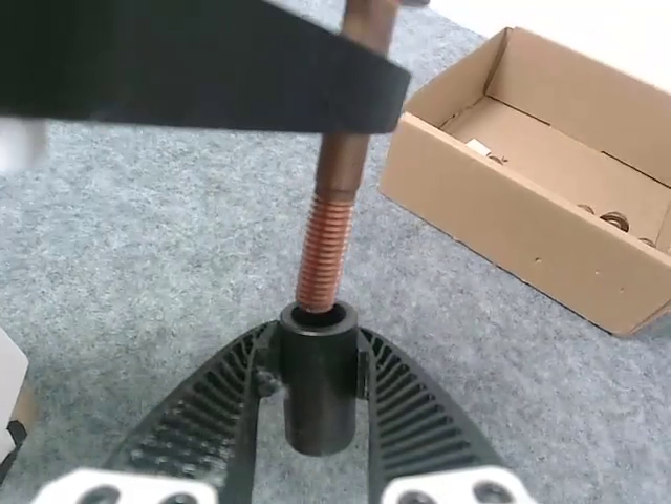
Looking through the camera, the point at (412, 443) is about 8.7 cm away.
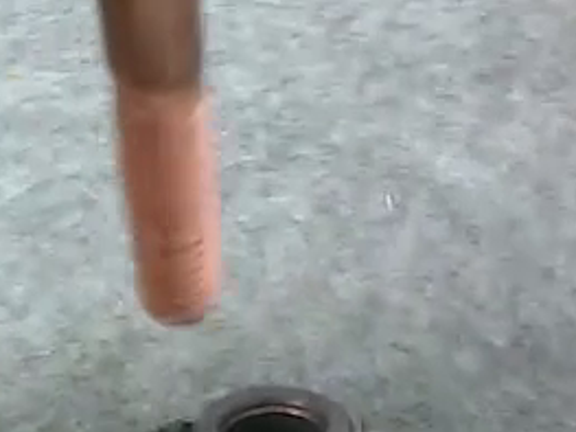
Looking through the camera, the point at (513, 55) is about 30.6 cm away.
